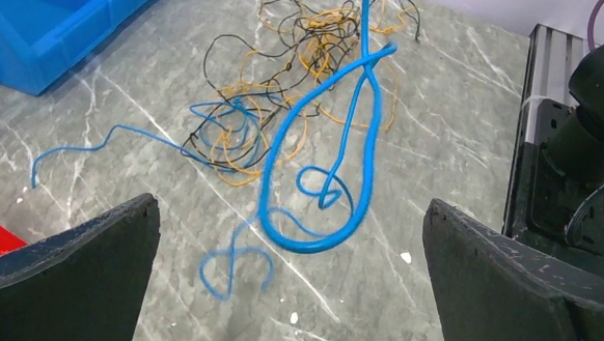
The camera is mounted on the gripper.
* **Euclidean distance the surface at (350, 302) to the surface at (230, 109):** 21.7 centimetres.
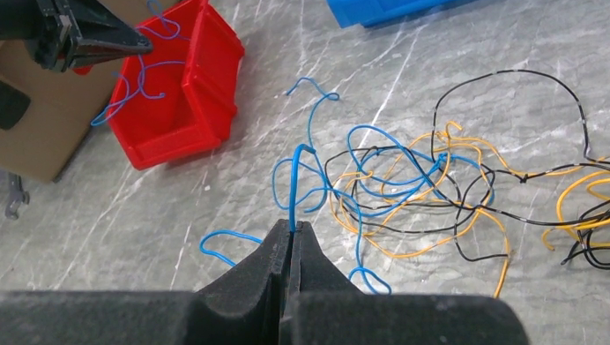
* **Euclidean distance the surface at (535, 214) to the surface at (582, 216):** 2.5 centimetres.
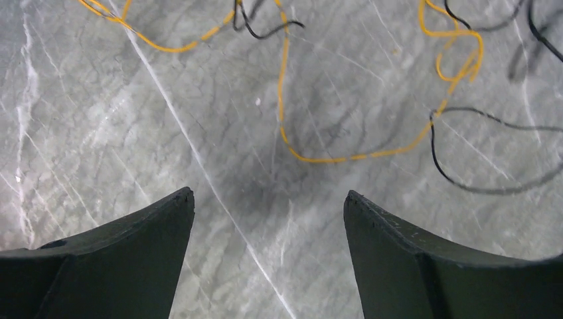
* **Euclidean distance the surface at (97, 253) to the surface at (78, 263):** 0.7 centimetres.
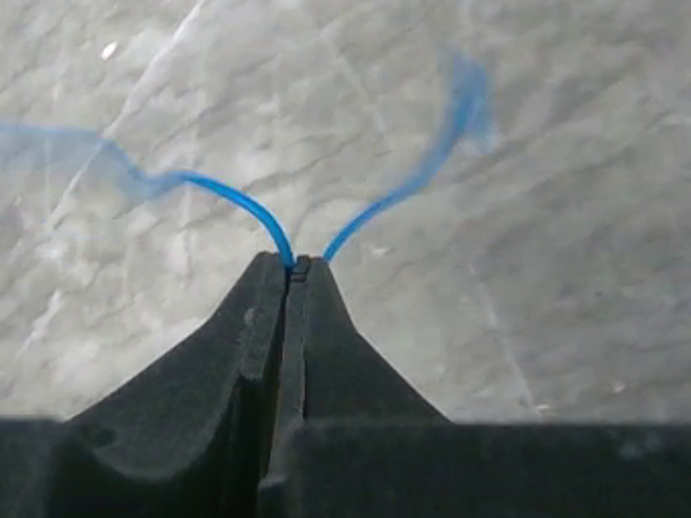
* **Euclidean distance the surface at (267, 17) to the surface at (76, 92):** 5.7 centimetres.
